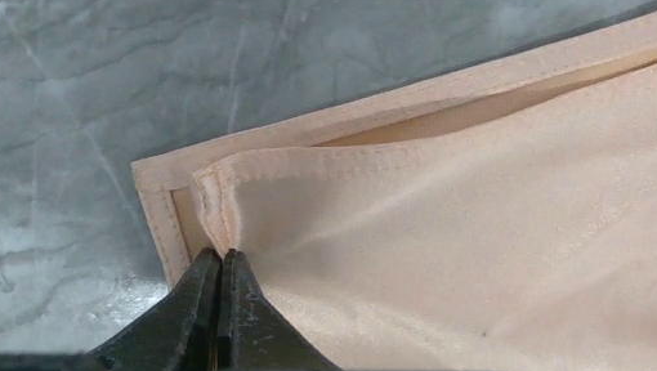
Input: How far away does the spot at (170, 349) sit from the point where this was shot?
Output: Around 7.9 cm.
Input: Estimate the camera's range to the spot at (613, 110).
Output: It's about 15.5 cm away.
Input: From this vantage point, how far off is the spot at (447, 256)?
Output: About 15.9 cm.
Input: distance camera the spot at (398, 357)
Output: Its depth is about 16.7 cm.
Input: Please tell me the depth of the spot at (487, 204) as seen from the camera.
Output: About 15.6 cm from the camera.
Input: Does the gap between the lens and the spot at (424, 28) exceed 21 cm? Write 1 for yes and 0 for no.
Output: 0
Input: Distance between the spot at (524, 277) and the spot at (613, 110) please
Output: Close to 5.0 cm.
